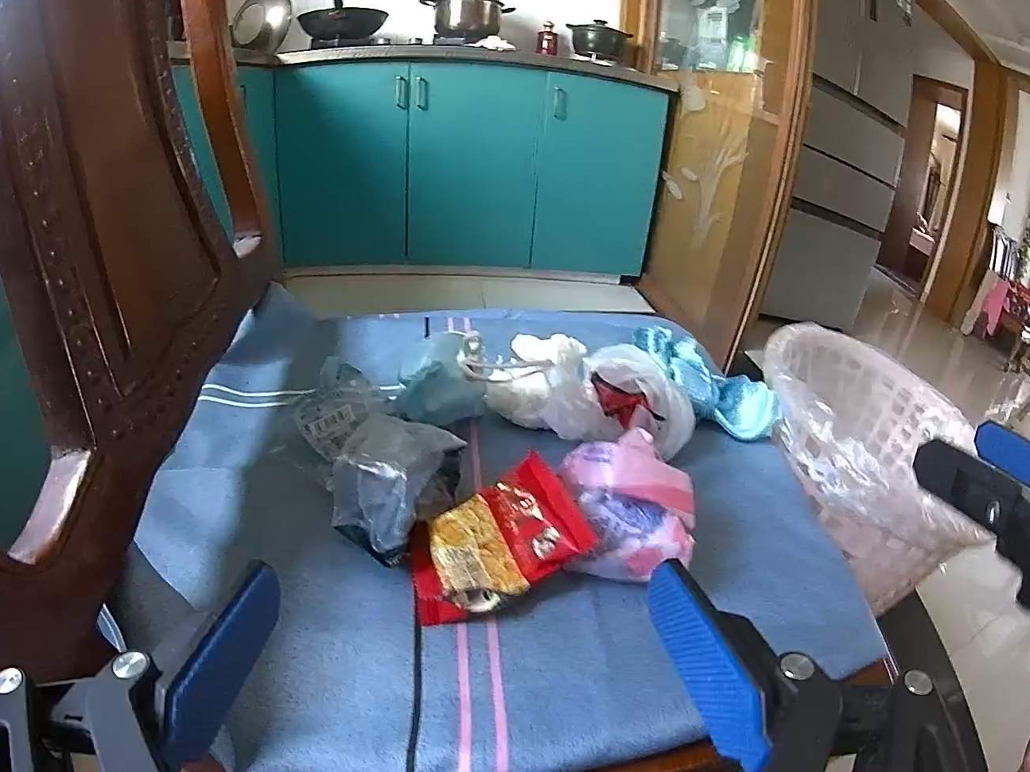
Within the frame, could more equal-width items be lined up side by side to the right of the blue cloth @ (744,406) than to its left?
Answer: no
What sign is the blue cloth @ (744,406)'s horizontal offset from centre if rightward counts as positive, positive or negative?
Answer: positive
